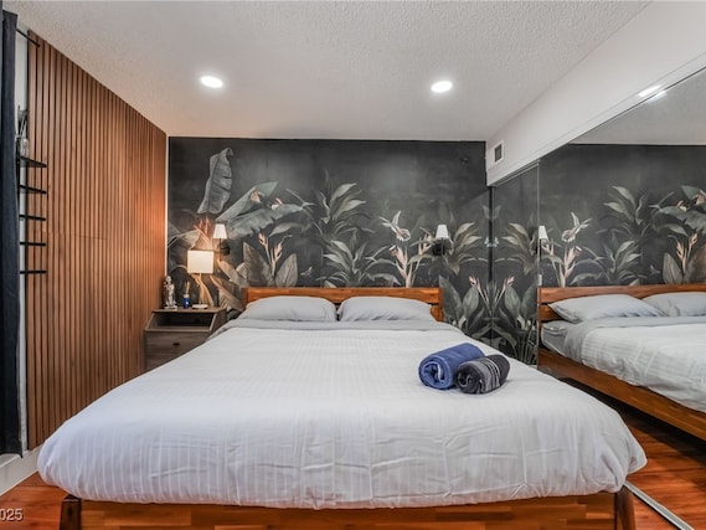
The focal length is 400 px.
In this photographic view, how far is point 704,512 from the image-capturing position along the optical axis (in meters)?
1.64

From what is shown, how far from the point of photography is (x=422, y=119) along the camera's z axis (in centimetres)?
340

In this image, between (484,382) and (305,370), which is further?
(305,370)

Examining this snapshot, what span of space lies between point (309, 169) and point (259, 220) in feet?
2.25

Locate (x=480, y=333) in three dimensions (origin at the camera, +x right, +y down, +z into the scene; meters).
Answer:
(1.27, 0.68, 4.03)

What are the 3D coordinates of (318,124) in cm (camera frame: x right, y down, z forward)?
(-30, -122, 351)

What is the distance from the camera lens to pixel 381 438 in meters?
1.32

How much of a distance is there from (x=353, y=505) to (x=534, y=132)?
2804 mm

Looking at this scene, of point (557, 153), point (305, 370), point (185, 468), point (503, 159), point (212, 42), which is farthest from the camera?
point (503, 159)

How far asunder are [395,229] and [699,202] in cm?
249

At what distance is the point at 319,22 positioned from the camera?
207cm

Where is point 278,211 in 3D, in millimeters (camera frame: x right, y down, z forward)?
(-714, -510, 3866)

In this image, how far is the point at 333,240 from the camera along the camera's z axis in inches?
153

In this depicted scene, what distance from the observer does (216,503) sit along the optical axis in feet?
4.34

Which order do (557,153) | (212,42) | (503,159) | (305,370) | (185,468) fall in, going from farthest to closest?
(503,159) → (557,153) → (212,42) → (305,370) → (185,468)

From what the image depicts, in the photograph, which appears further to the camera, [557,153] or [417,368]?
[557,153]

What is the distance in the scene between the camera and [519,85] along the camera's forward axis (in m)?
2.76

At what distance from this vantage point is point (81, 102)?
2592mm

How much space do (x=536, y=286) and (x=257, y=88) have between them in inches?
97.7

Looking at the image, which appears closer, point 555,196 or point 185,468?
point 185,468

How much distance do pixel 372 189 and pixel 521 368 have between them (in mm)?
2411

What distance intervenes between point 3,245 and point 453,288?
133 inches

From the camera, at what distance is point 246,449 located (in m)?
1.30
